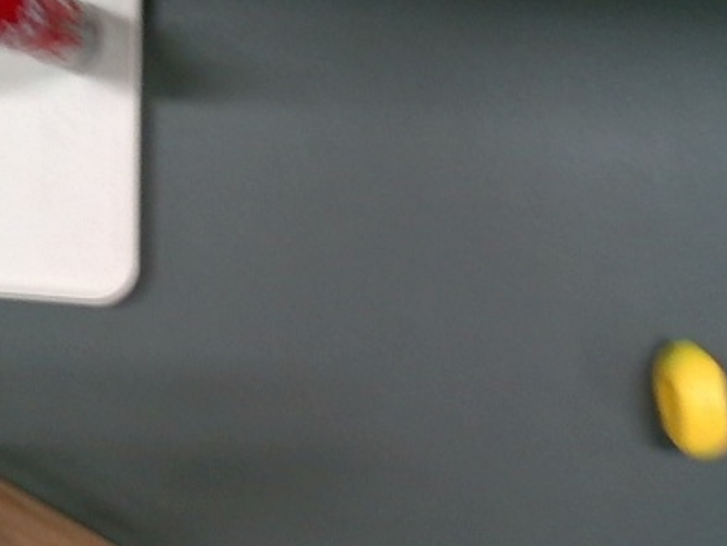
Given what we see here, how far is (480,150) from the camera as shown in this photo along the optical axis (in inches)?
21.19

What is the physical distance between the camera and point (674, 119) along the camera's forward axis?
1.720 feet

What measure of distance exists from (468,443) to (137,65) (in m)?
0.39

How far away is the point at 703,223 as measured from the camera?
1.738ft

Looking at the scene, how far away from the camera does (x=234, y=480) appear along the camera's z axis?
58.3 centimetres

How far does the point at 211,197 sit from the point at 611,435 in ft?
1.20

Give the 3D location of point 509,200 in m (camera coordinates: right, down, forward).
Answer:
(0.111, -0.054, 0.540)

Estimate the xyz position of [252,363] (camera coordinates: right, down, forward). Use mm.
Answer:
(-88, 73, 571)

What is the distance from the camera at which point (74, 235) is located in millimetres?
572

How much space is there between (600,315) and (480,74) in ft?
0.67

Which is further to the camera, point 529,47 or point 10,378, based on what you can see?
point 10,378

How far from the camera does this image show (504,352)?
55.3 centimetres

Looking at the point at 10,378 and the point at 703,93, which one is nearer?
the point at 703,93

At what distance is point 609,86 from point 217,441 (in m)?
0.41

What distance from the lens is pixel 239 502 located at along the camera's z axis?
585mm

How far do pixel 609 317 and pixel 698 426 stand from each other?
0.337ft

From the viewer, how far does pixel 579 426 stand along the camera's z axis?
0.55 meters

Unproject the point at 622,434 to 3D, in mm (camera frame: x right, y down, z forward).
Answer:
(206, 128, 551)

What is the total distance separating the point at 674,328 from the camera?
540mm

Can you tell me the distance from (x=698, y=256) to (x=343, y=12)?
1.058 feet

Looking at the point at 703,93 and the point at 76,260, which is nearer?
the point at 703,93
